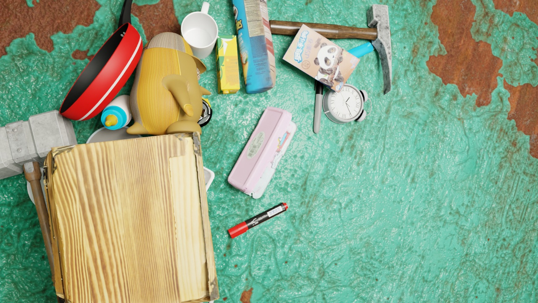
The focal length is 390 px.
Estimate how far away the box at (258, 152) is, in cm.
86.8
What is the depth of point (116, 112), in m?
0.72
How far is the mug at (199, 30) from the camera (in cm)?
81.8
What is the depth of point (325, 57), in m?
0.85
